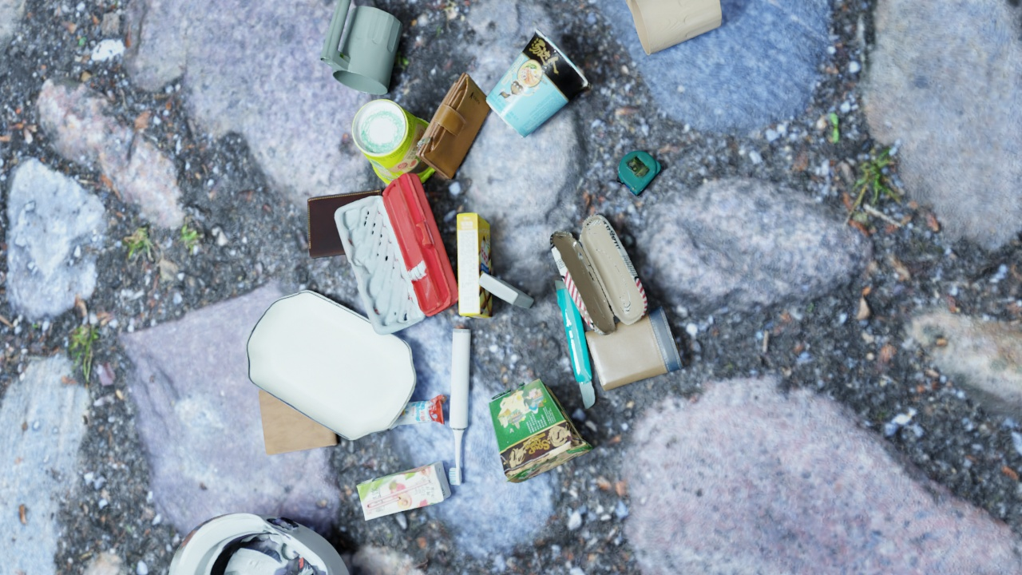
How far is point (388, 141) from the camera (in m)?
0.989
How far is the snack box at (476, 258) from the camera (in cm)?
102.5
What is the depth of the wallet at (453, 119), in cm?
103.4
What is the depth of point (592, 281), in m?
0.955
